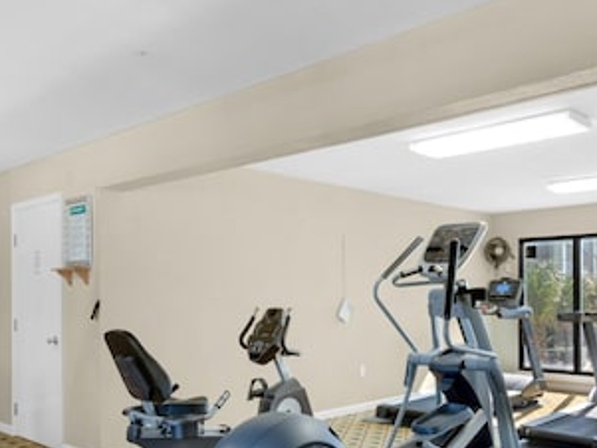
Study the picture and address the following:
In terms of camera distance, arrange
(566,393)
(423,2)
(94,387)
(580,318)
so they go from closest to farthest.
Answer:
(423,2)
(94,387)
(580,318)
(566,393)

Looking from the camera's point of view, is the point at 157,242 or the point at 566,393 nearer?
the point at 157,242

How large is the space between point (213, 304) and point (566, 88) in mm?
4070

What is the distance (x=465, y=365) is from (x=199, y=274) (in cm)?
281

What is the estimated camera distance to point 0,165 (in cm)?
664

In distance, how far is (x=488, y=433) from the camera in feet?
13.5

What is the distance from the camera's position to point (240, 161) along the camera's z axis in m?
4.26

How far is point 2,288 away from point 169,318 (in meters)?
2.20

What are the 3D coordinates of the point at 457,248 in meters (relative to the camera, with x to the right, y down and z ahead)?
(0.99, 0.16, 3.96)

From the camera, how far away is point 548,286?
882 centimetres

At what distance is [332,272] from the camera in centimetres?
707

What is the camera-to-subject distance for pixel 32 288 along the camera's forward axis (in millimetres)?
6245

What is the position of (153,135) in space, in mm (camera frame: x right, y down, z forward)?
(-1000, -606, 4857)

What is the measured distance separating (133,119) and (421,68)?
2511 millimetres

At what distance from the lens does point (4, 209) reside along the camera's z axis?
6903 mm

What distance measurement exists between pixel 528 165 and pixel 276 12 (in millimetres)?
3675

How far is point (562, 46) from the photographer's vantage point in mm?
2513

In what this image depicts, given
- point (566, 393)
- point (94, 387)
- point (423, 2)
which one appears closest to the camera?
point (423, 2)

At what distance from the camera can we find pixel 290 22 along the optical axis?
10.2 feet

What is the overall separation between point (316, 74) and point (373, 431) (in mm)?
3901

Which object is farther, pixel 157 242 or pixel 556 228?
pixel 556 228

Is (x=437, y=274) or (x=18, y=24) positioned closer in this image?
(x=18, y=24)

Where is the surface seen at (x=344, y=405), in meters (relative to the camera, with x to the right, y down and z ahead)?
(0.51, 2.02, 7.02)
